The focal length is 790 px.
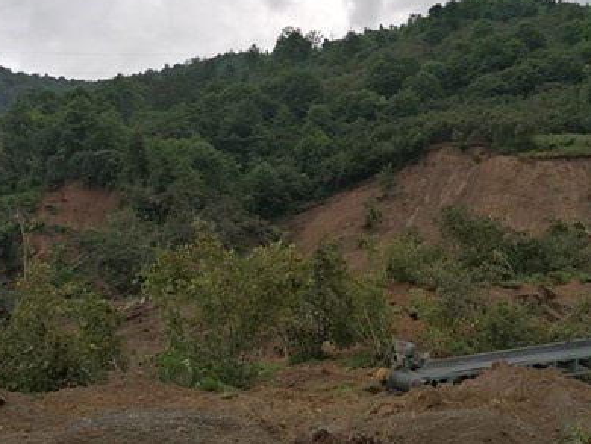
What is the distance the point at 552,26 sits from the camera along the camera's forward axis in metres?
64.8

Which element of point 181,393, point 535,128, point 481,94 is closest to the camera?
point 181,393

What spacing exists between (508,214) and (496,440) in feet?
104

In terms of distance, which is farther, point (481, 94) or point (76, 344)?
point (481, 94)

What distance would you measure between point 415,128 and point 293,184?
299 inches

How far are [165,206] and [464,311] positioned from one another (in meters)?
26.2

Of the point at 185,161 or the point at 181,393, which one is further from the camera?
the point at 185,161

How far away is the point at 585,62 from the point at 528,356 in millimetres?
41936

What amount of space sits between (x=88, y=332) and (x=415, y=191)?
31.2 m

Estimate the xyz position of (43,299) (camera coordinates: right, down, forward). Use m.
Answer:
(-3.53, 1.08, 11.39)

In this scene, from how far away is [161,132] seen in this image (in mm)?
52479

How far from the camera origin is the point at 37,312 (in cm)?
1131

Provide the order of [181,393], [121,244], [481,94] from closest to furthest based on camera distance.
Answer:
[181,393]
[121,244]
[481,94]

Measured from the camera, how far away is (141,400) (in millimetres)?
10051

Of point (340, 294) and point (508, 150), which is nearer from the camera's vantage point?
point (340, 294)

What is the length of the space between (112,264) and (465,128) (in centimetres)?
1999

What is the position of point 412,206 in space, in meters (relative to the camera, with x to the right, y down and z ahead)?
(6.14, -0.79, 41.19)

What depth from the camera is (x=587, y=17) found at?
6312 cm

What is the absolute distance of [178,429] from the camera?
301 inches

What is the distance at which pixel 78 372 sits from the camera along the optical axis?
11834mm

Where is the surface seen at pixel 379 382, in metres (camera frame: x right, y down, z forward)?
(1.30, 2.48, 12.27)

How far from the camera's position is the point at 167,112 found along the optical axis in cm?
5783

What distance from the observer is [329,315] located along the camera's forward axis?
1574 centimetres
